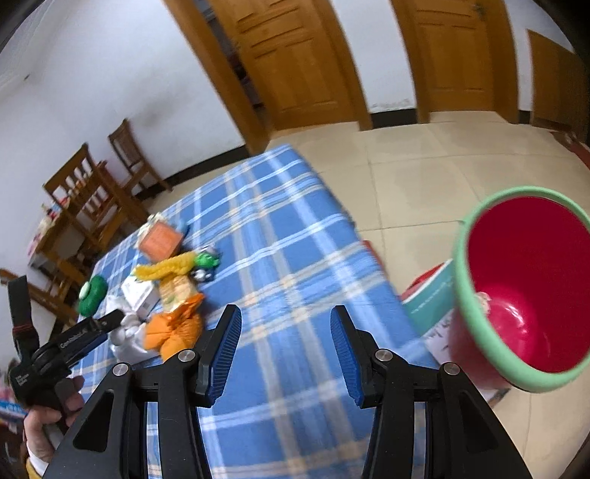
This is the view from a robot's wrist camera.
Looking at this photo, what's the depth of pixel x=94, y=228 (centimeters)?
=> Maybe 103 cm.
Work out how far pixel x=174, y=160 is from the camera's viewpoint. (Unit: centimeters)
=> Approximately 193 cm.
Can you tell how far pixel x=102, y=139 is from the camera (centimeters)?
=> Depth: 168 cm.
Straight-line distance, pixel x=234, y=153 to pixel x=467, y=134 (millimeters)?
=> Straight line: 1813 mm.
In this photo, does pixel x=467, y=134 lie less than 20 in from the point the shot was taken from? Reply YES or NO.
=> NO
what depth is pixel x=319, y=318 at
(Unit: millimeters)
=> About 176 mm from the camera.
